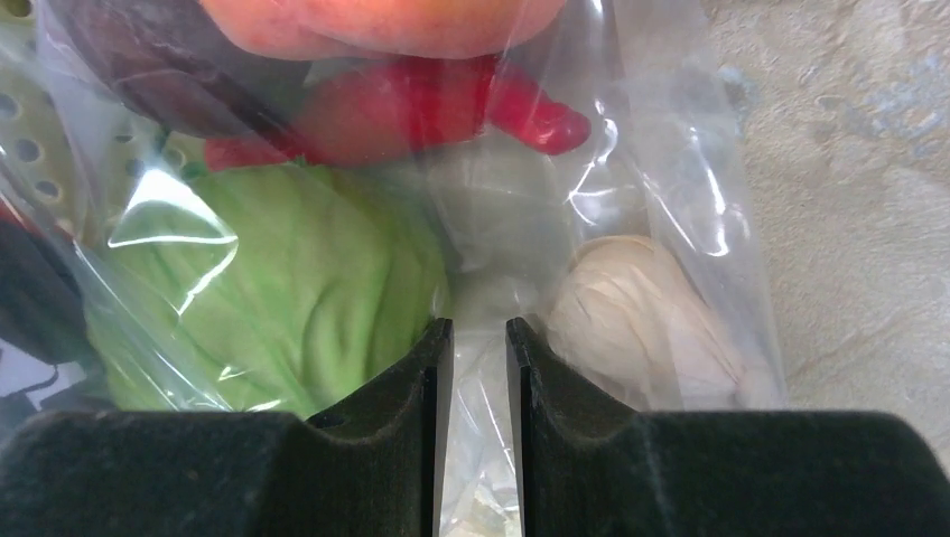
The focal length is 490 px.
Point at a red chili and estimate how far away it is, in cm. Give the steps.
Position in the image: (400, 106)
Opposite edges: (393, 61), (398, 157)
Apparent size = √((398 - 393)² + (157 - 61)²) = 96 px
Physical size ≈ 2.5 cm
Depth = focal length × physical size / apparent size = 490 × 2.5 / 96 = 12.8 cm
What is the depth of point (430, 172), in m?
0.13
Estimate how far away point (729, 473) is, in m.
0.03
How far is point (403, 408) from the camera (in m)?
0.08
